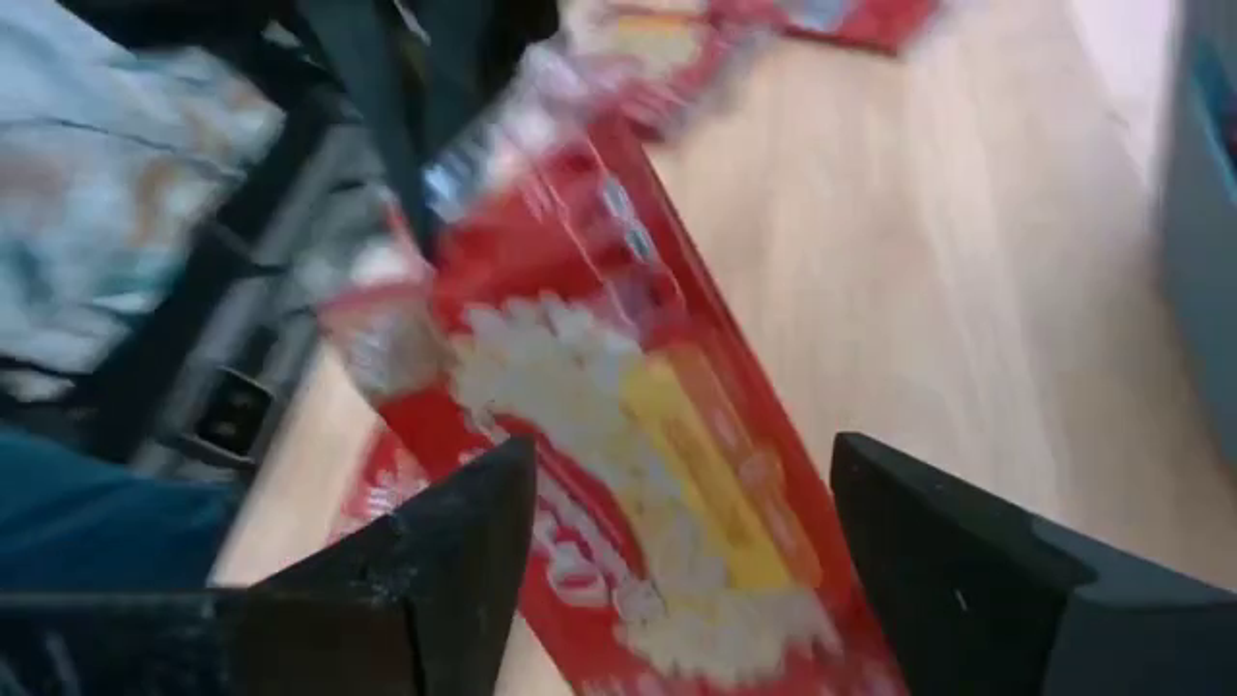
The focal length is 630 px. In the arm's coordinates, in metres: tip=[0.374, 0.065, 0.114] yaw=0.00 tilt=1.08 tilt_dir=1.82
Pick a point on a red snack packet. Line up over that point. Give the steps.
Red snack packet: pixel (692, 598)
Where the gripper would land: (738, 529)
Offset right in the image ~ -0.015 m
Offset up in the image ~ -0.009 m
Image right, in the arm's axes = (cos(yaw), sin(yaw)) = (cos(0.00), sin(0.00)) = (1.000, 0.000)
Image up, in the arm's axes = (-sin(yaw), cos(yaw)) = (0.000, 1.000)
Move = offset right * image right + offset up * image up = -0.015 * (1.000, 0.000) + (-0.009) * (0.000, 1.000) = (-0.015, -0.009) m
New position = tip + move = (0.374, 0.065) + (-0.015, -0.009) = (0.359, 0.056) m
Distance to move = sqrt((-0.015)**2 + (-0.009)**2) = 0.017 m
Lined up before the move (within 0.02 m)? 0.017 < 0.02, so yes
